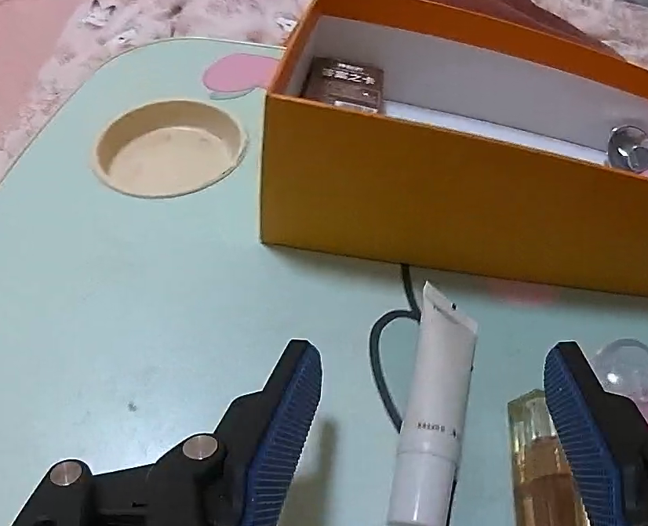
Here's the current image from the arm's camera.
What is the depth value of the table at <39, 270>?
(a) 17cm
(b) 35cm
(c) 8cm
(a) 17cm
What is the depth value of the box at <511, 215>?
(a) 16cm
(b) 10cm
(a) 16cm
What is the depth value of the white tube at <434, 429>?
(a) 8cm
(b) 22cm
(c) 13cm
(c) 13cm
